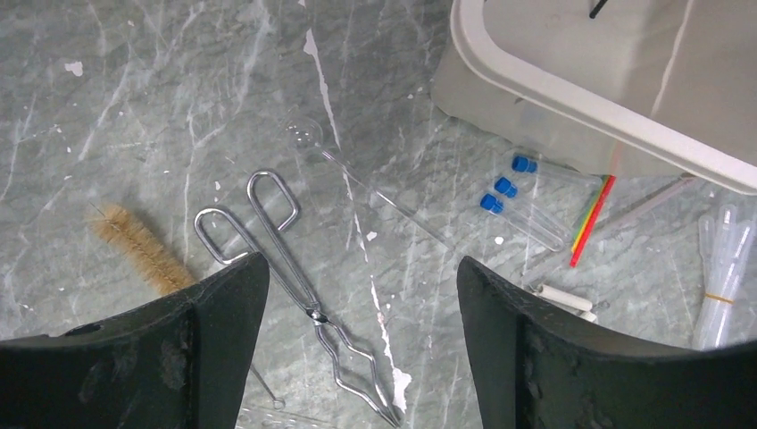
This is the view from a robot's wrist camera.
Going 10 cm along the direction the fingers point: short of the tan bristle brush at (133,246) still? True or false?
False
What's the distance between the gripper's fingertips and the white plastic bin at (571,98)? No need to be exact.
About 13 cm
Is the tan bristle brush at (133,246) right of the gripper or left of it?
Left
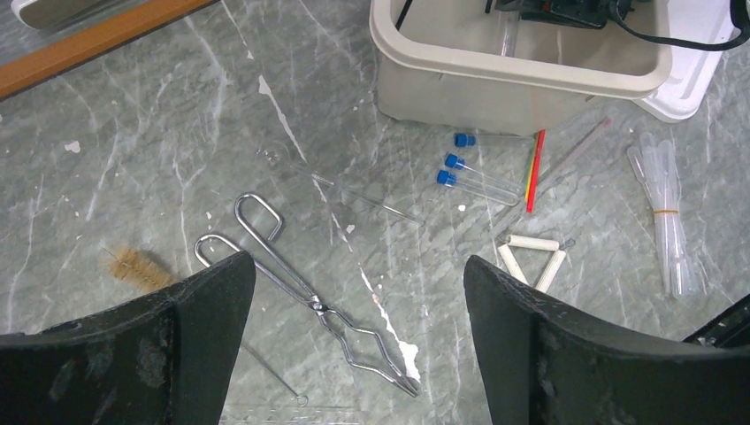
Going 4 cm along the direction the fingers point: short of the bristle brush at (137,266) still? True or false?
True
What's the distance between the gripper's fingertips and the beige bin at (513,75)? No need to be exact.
About 18 cm
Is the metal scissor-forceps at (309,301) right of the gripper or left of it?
Left
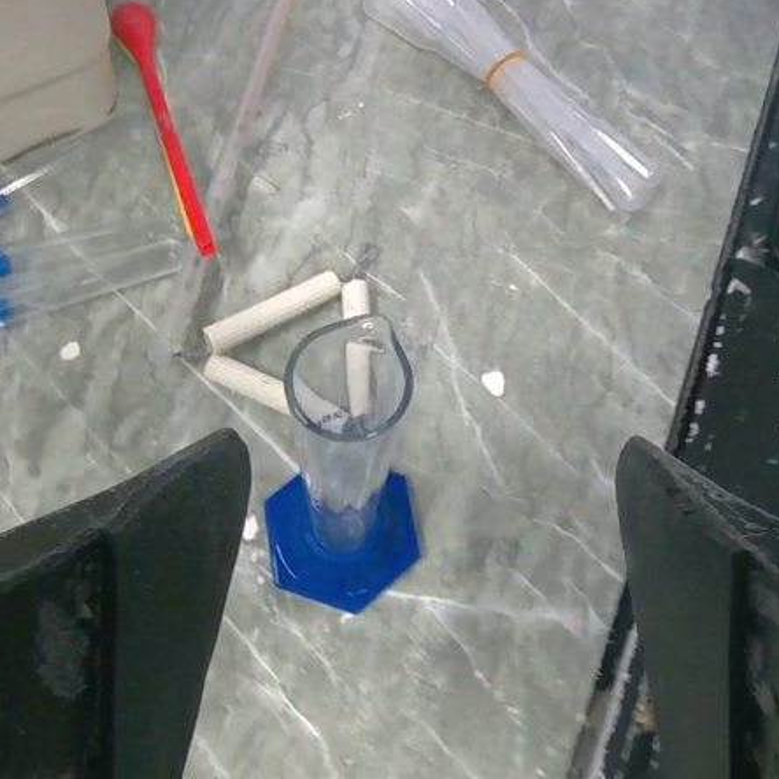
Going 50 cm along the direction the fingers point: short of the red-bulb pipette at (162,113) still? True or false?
False
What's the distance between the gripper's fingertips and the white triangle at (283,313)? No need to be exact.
About 16 cm
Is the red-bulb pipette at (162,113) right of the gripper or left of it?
Left
